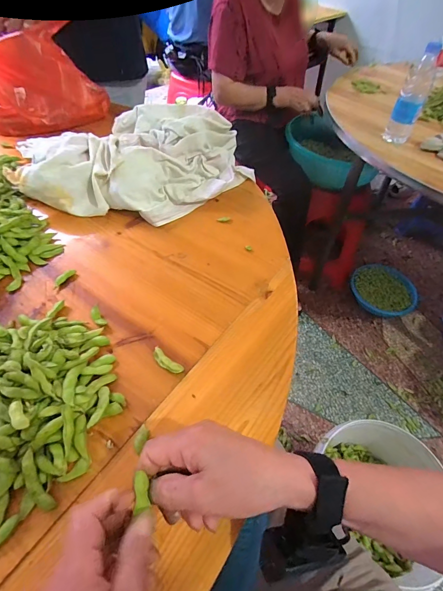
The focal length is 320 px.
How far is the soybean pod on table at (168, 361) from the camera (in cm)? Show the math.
Endpoints: (154, 349), (183, 372)
Physical size ≈ 4.5 cm
Size in the image = √((183 − 154)² + (372 − 349)²) = 37 px
Depth = focal length × physical size ÷ size in the image = 320 × 4.5 ÷ 37 = 38.9 cm
